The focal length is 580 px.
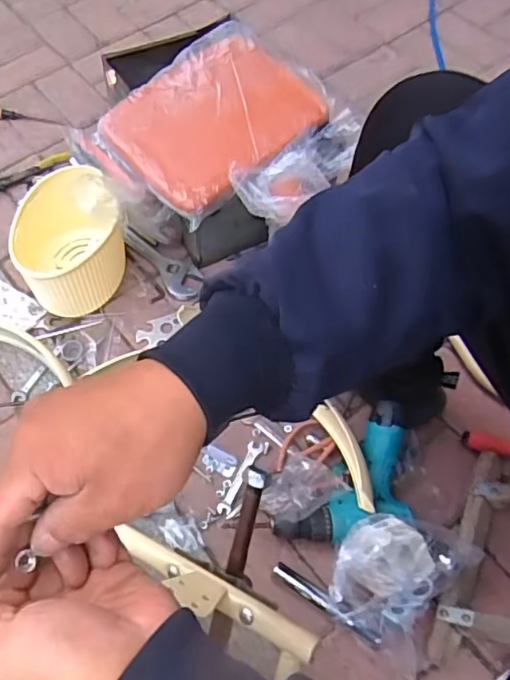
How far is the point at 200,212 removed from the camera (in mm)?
850

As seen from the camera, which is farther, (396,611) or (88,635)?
(396,611)

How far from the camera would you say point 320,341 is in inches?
11.91

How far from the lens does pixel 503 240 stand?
1.132 ft

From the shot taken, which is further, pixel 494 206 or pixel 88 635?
pixel 494 206

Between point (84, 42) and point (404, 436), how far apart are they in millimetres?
1097

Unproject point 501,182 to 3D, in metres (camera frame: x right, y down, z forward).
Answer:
(0.122, -0.080, 0.324)

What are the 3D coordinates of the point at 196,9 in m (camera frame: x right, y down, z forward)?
(-0.152, -0.771, 1.376)

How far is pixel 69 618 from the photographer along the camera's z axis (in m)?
0.246

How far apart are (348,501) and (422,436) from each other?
16.4 cm

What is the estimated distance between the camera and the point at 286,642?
0.457 m

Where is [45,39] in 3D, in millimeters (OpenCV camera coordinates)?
(-489, -681, 1279)

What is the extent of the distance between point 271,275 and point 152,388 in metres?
0.085

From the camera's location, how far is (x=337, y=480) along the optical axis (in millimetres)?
818

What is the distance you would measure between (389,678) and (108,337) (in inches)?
24.30

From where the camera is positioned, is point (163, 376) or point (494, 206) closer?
point (163, 376)

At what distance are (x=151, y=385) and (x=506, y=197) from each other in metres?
0.209

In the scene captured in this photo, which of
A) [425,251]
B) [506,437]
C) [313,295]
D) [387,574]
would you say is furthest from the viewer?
[506,437]

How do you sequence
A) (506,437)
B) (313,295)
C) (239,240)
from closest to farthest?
(313,295)
(506,437)
(239,240)

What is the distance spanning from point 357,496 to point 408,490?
125 mm

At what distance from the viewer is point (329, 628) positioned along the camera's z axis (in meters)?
0.750

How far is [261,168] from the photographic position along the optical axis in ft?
2.955

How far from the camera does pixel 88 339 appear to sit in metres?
0.923
